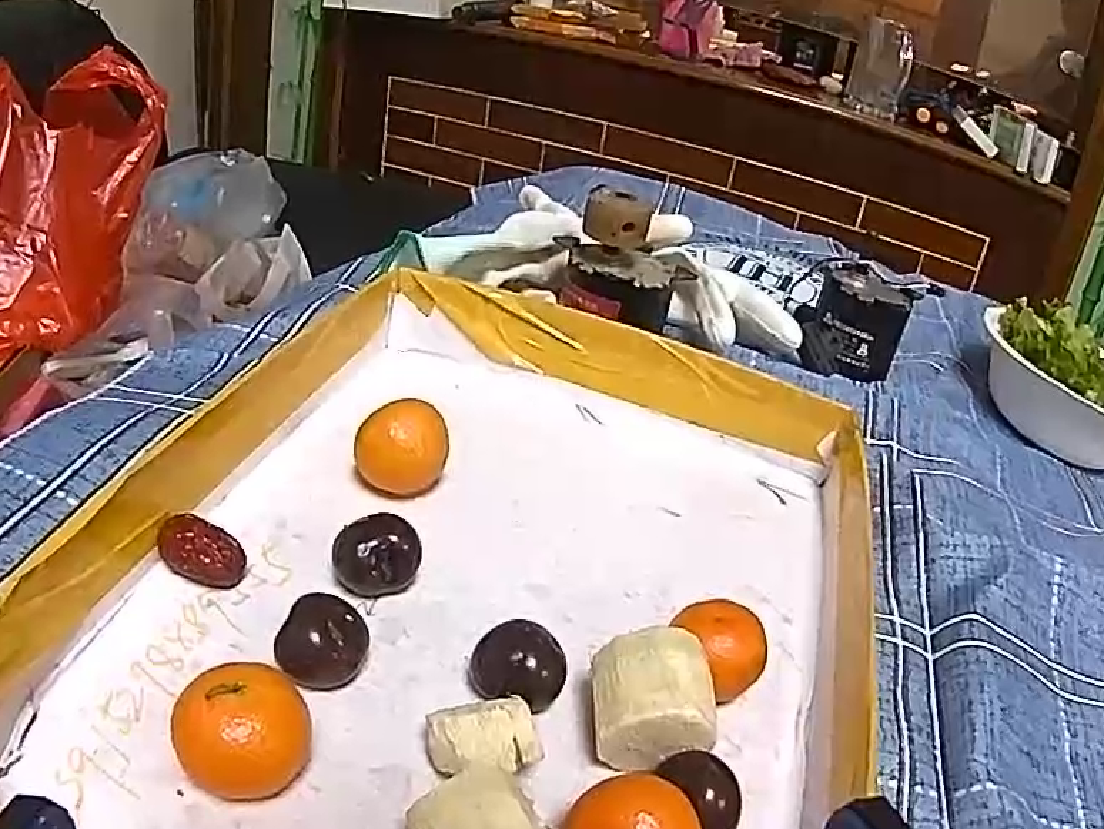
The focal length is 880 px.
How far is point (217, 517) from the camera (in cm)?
31.1
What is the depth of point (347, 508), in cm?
32.5
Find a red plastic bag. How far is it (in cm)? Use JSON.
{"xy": [24, 201], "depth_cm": 73.8}
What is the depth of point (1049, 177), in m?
0.950
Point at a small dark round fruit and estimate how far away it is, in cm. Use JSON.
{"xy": [515, 658], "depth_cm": 25.2}
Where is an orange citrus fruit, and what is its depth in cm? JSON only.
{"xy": [238, 722], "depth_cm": 21.1}
